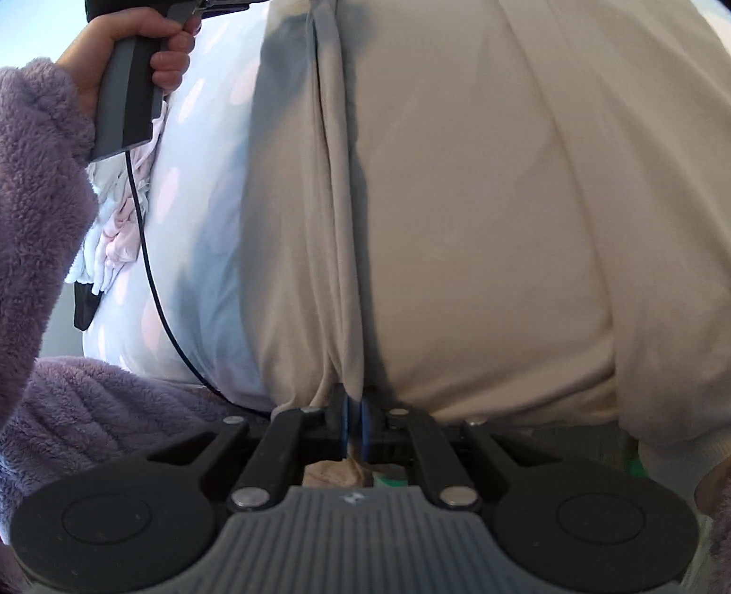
The surface at (x=469, y=296) or the surface at (x=192, y=322): which one is farther away from the camera? Answer in JSON.
Answer:
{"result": "surface at (x=192, y=322)"}
Camera distance of the surface at (x=271, y=241) in millimetres? Answer in JSON.
Answer:
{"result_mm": 200}
Camera distance of the surface at (x=211, y=351) in millimetres? Answer in JSON.
Answer:
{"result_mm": 250}
what is distance of the surface at (x=122, y=104) to the camera
[millimetres] Answer in JSON.
Answer:
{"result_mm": 140}
